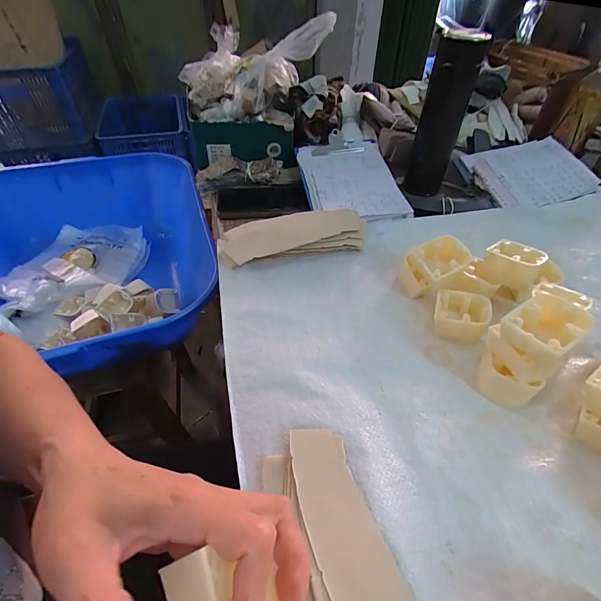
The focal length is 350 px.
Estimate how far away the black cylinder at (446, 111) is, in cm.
57.3
